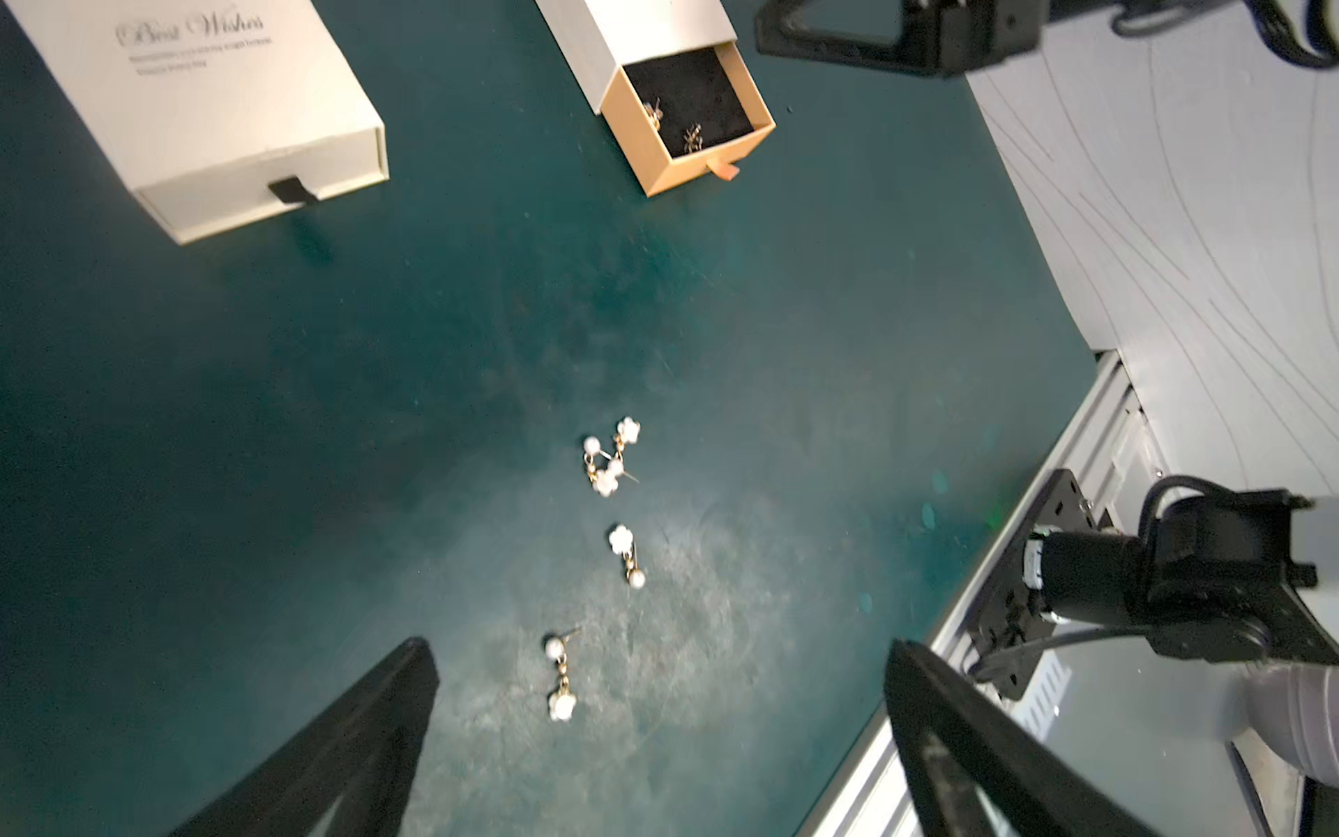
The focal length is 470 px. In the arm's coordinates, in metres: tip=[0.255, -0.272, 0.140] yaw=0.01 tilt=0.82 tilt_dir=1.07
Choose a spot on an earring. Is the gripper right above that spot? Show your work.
Earring: at (621, 538)
Going straight down, the gripper lands at: (531, 590)
Error right in the image ≈ 0.041 m
Error up in the image ≈ 0.020 m
Image right, in the arm's axes = (cos(yaw), sin(yaw)) = (cos(0.01), sin(0.01)) = (1.000, 0.010)
Image up, in the arm's axes = (-sin(yaw), cos(yaw)) = (-0.010, 1.000)
Move = error right · image right + error up · image up = 0.041 · (1.000, 0.010) + 0.020 · (-0.010, 1.000) = (0.041, 0.020) m
New position = tip + move = (0.255, -0.272) + (0.041, 0.020) = (0.296, -0.252) m
Length of the move = √(0.041² + 0.020²) = 0.046 m
Lined up (within 0.02 m)? 0.046 ≥ 0.02, so no
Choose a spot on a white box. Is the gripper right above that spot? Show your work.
White box: at (220, 102)
Going straight down, the gripper lands at: (531, 590)
Error right in the image ≈ -0.117 m
Error up in the image ≈ 0.150 m
Image right, in the arm's axes = (cos(yaw), sin(yaw)) = (cos(0.01), sin(0.01)) = (1.000, 0.010)
Image up, in the arm's axes = (-sin(yaw), cos(yaw)) = (-0.010, 1.000)
Move = error right · image right + error up · image up = -0.117 · (1.000, 0.010) + 0.150 · (-0.010, 1.000) = (-0.119, 0.149) m
New position = tip + move = (0.255, -0.272) + (-0.119, 0.149) = (0.136, -0.123) m
Length of the move = √((-0.119)² + 0.149²) = 0.191 m
Lined up (within 0.02 m)? 0.191 ≥ 0.02, so no
